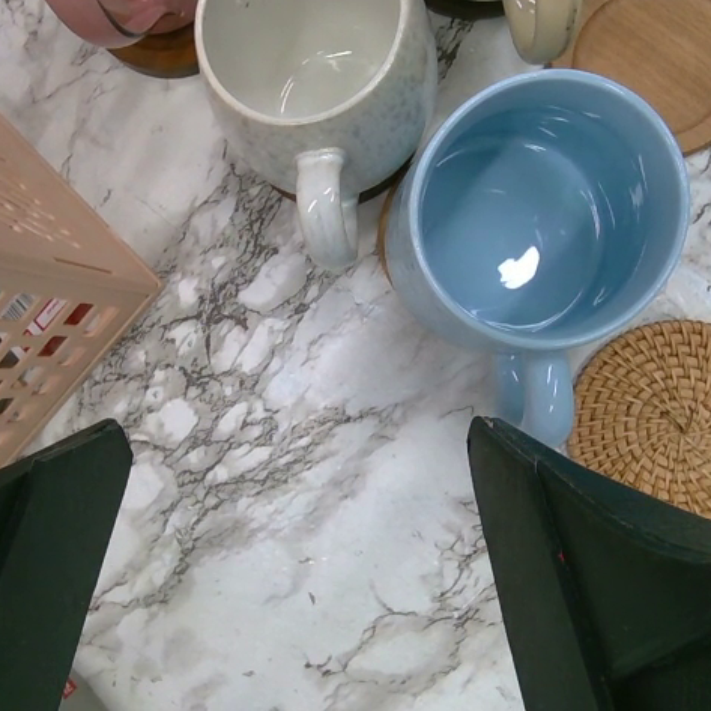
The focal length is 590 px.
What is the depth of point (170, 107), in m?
0.317
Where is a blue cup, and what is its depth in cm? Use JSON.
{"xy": [541, 208], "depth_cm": 26.6}
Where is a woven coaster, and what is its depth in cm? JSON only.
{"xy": [689, 414], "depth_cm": 26.2}
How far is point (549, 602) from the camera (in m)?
0.099
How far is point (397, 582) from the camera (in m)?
0.294
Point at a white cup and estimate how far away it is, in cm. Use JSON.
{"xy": [322, 75], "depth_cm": 28.2}
